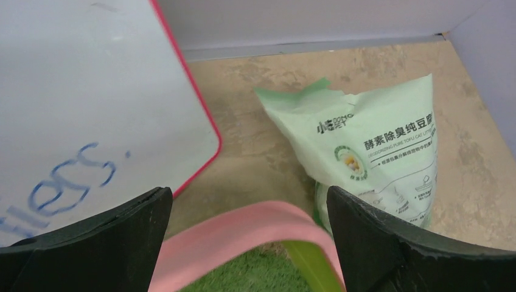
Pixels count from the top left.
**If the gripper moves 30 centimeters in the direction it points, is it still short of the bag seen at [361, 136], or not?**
No

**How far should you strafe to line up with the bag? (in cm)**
13.1 centimeters to the right

